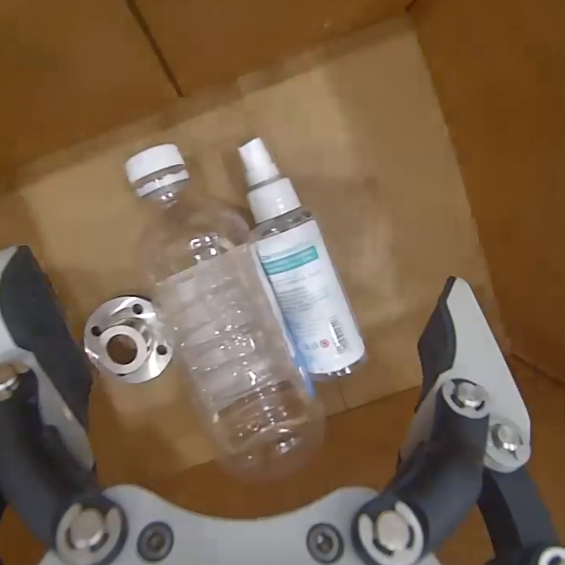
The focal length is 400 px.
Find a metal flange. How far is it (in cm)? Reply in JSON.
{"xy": [128, 346], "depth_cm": 23.5}
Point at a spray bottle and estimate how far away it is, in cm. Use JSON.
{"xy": [299, 268], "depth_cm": 19.5}
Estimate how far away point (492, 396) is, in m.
0.084
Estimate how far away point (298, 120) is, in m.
0.229
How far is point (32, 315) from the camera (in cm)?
10.1
